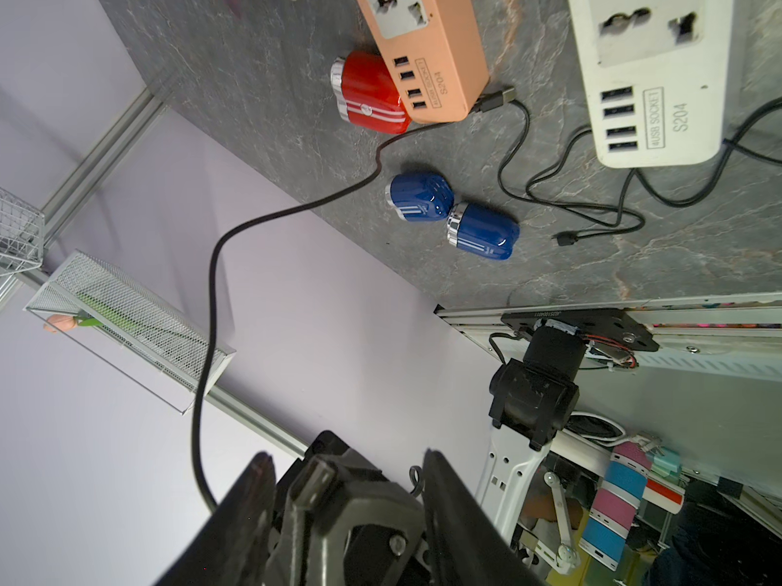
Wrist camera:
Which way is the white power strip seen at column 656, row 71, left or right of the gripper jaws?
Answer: right
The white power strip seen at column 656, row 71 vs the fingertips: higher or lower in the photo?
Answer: higher
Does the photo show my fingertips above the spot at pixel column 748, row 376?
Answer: no
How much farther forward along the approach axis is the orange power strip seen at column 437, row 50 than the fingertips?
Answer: 0.169 m
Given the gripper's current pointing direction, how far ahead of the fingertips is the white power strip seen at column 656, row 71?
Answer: 0.107 m
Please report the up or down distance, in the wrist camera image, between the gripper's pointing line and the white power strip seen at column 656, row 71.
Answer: up: 0.102 m
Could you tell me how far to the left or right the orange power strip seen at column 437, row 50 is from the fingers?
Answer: right: 0.052 m
